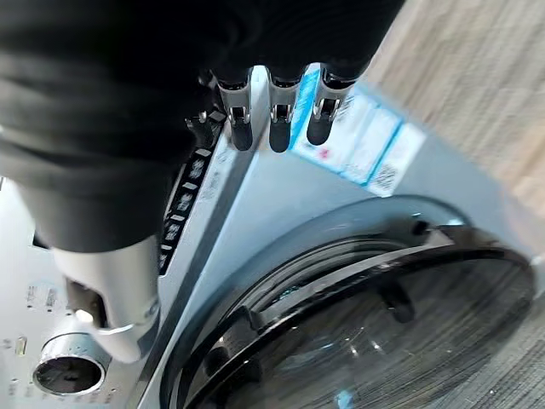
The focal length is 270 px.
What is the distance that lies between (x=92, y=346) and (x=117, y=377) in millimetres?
54

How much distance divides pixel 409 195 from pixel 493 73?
624 mm

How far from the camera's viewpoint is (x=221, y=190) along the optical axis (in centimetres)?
24.0

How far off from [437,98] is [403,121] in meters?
0.659

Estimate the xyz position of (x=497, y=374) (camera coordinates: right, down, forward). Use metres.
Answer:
(0.476, 0.314, 0.528)

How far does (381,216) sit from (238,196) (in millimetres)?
172

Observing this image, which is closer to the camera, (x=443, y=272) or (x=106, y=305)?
(x=106, y=305)

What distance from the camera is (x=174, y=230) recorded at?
24.0cm

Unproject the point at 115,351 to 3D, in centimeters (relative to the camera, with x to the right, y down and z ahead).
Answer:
(-6.1, 5.6, 11.3)

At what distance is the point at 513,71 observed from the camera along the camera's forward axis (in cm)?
61.5

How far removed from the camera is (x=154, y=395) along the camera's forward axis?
0.323 m

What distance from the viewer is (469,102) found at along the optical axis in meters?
0.683

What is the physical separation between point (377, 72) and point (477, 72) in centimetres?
37.1

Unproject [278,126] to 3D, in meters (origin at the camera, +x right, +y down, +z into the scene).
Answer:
(0.012, -0.061, 0.179)

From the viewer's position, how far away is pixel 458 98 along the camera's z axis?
2.327 ft

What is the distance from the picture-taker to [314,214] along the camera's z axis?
11.10 inches

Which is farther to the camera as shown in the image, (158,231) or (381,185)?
(381,185)

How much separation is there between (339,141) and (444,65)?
30.59 inches

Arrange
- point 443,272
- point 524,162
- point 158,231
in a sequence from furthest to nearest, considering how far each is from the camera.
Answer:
1. point 524,162
2. point 443,272
3. point 158,231

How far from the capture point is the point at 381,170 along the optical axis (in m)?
0.283

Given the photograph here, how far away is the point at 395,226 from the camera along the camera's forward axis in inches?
12.71

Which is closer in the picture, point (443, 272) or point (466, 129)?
point (443, 272)

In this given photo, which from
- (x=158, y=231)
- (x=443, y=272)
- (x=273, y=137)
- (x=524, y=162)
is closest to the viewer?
(x=158, y=231)
